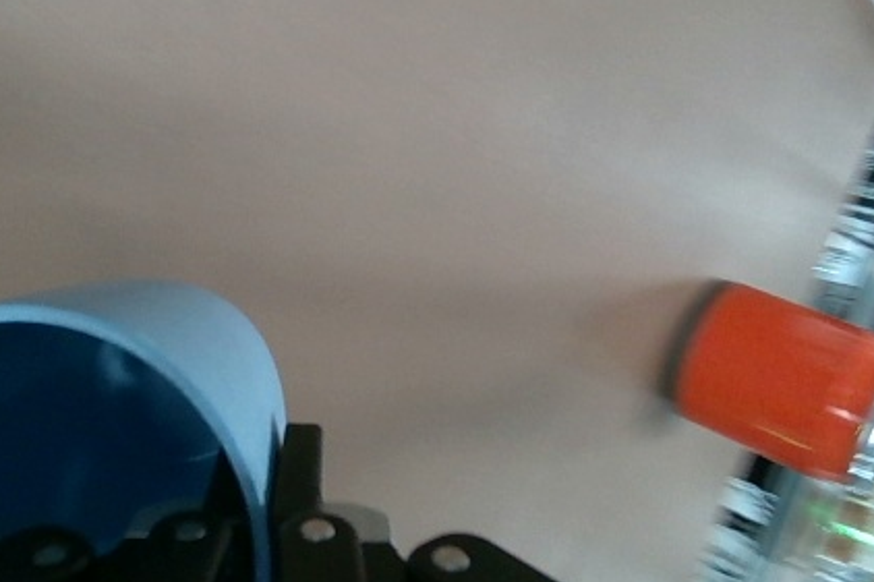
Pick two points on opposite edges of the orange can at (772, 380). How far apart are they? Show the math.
Physical span: about 17.0 cm
Opposite edges: (743, 444), (806, 309)
Apparent span = sqrt((806 - 743)^2 + (444 - 309)^2) = 149 px
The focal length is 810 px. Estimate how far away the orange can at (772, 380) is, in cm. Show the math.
Depth = focal length * physical span / apparent span = 810 * 17.0 / 149 = 92.4 cm
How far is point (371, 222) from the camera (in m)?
0.51
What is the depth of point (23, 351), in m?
0.20
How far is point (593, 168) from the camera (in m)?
0.70
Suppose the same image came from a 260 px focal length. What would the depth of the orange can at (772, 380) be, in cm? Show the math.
Depth = focal length * physical span / apparent span = 260 * 17.0 / 149 = 29.7 cm
